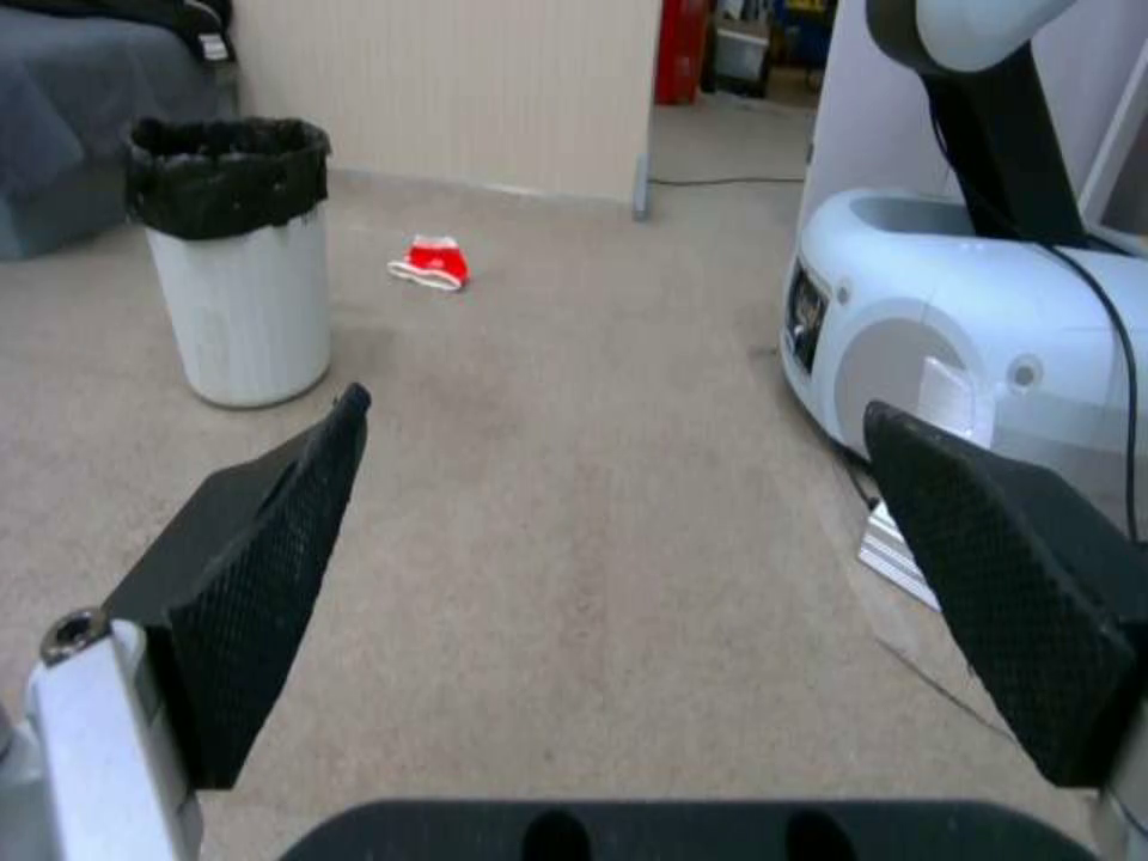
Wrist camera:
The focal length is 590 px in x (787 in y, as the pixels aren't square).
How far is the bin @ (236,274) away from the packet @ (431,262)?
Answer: ~45.9 centimetres
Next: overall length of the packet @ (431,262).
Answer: Approximately 13.0 centimetres.
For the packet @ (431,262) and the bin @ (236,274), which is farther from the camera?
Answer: The packet is farther.
